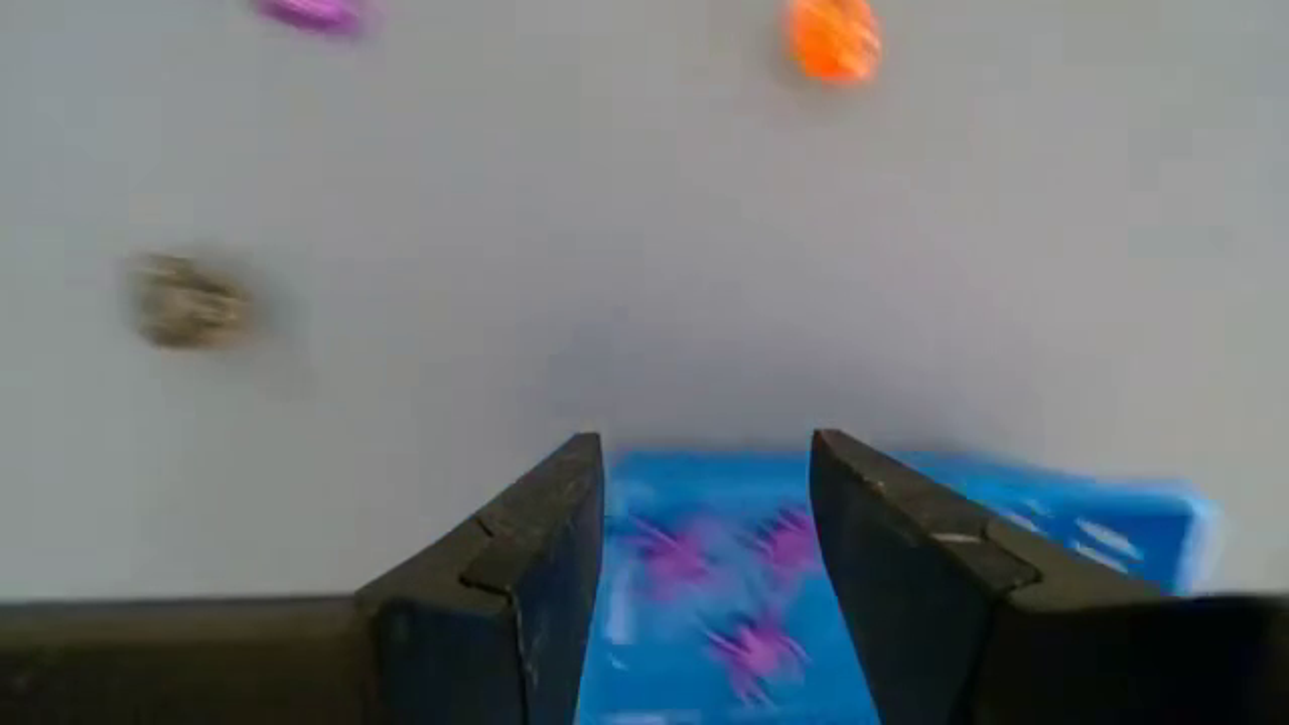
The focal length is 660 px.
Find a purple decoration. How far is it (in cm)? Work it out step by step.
Position in the image: (758, 653)
Edge pixels: (727, 672), (792, 639)
Apparent size = sqrt((792 - 727)**2 + (672 - 639)**2) = 73 px
Physical size ~ 2.3 cm
Depth = focal length * physical size / apparent size = 660 * 2.3 / 73 = 20.8 cm
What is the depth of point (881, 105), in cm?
18.1
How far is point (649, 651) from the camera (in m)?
0.197
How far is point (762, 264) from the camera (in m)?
0.183
